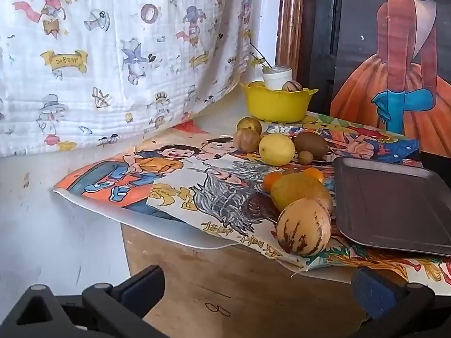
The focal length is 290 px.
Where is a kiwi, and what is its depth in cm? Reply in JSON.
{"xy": [307, 141], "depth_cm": 52.1}
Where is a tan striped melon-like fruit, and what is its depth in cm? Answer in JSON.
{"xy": [305, 226], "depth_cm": 25.2}
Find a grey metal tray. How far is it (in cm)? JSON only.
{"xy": [388, 205], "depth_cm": 37.9}
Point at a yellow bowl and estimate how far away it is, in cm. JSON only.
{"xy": [267, 105], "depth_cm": 73.8}
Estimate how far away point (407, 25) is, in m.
0.854
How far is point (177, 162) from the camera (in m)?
0.459
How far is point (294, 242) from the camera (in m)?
0.256
